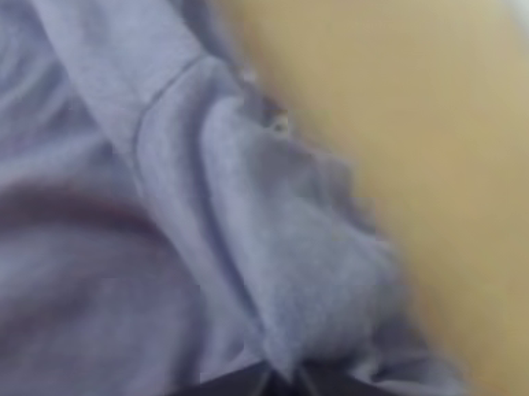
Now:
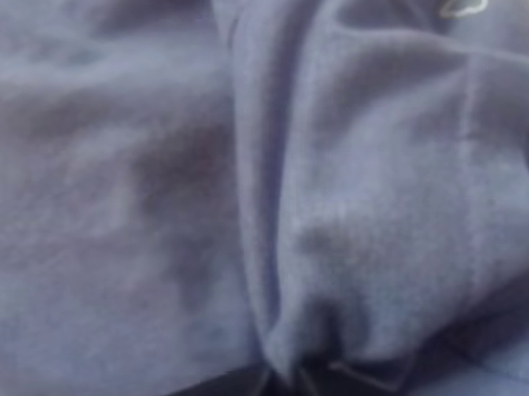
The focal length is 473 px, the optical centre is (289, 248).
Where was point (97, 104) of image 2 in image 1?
out of view
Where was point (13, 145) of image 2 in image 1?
out of view
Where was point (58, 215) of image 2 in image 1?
out of view
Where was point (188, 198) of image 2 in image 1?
out of view
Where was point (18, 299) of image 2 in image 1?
out of view
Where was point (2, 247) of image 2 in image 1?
out of view
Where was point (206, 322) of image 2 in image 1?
out of view
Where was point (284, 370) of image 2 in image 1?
on the gripper
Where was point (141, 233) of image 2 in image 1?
out of view
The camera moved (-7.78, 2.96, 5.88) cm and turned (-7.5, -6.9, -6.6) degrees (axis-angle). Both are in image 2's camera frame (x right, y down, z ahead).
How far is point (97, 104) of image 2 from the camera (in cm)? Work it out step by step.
In image 1: out of view, so can't triangulate
Estimated depth ≈ 12.0 cm
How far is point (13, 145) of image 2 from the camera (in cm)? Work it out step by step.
In image 1: out of view, so can't triangulate
Estimated depth ≈ 11.7 cm
